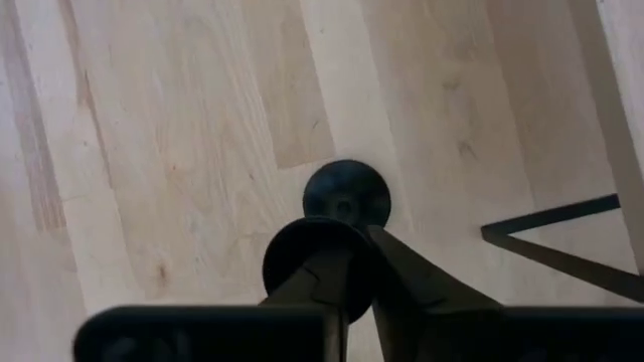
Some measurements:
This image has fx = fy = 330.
* **the spot at pixel (311, 270)/the spot at pixel (355, 136) closer to camera:** The spot at pixel (311, 270)
* **lens-to-spot at pixel (209, 71) distance:** 0.267 m
* **the spot at pixel (150, 182) to the spot at pixel (355, 136) dist:** 0.175 m
* **the spot at pixel (541, 300) depth from viewpoint:** 0.259 m
